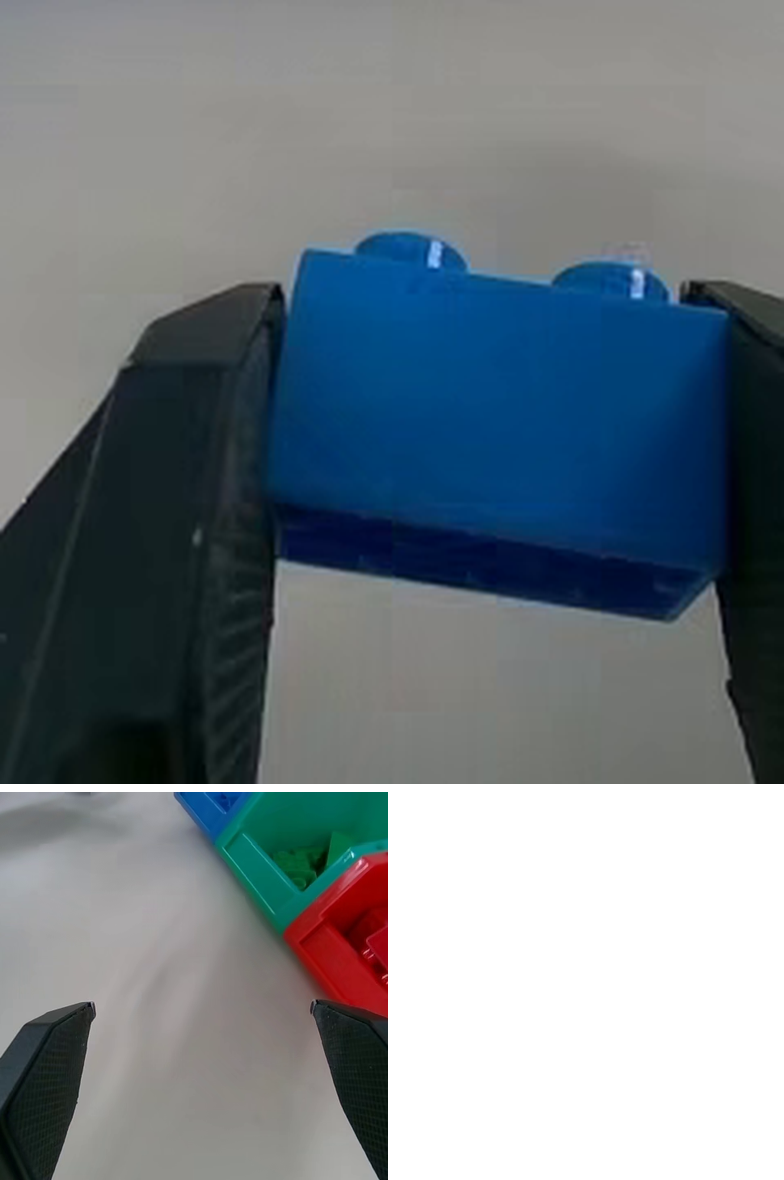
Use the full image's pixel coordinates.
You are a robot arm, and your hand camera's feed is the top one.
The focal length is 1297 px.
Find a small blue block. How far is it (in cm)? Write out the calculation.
Location: (497, 425)
Edges: (276, 390), (726, 453)
Span in pixels = sqrt((726 - 276)**2 + (453 - 390)**2) = 454 px
Physical span ~ 3.1 cm
Depth = focal length * physical span / span in pixels = 1297 * 3.1 / 454 = 8.9 cm
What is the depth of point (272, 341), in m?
0.090
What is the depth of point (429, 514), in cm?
8.5
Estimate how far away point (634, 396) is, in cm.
8.9
